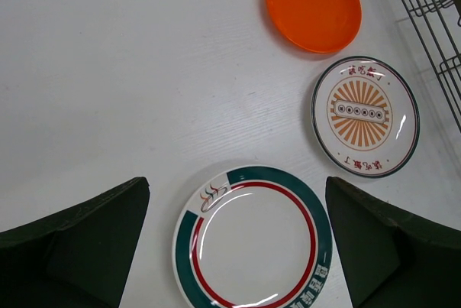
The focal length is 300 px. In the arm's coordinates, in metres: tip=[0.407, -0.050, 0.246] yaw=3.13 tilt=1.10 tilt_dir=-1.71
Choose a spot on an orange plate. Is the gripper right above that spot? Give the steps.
Orange plate: pixel (313, 1)
Spot straight below the gripper: (200, 198)
Error right in the picture ~ 0.161 m
Error up in the picture ~ 0.291 m
Picture right, in the arm's axes = (cos(yaw), sin(yaw)) = (cos(3.13), sin(3.13)) = (-1.000, 0.012)
Picture up, in the arm's axes = (-sin(yaw), cos(yaw)) = (-0.012, -1.000)
Move = error right * picture right + error up * picture up = 0.161 * (-1.000, 0.012) + 0.291 * (-0.012, -1.000) = (-0.164, -0.289) m
Goal = tip + move = (0.407, -0.050) + (-0.164, -0.289) = (0.243, -0.339) m
Distance to move = sqrt((-0.164)**2 + (-0.289)**2) = 0.332 m
Lined up (within 0.02 m)? 0.332 >= 0.02, so no
